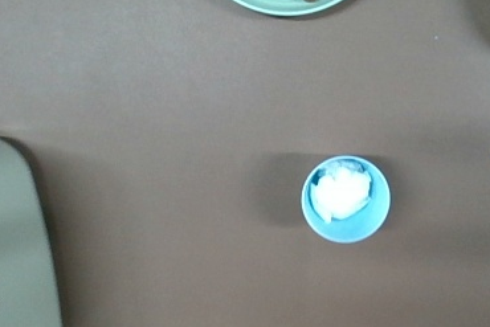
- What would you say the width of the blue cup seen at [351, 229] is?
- The blue cup seen at [351, 229] is roughly 7.9 centimetres across.
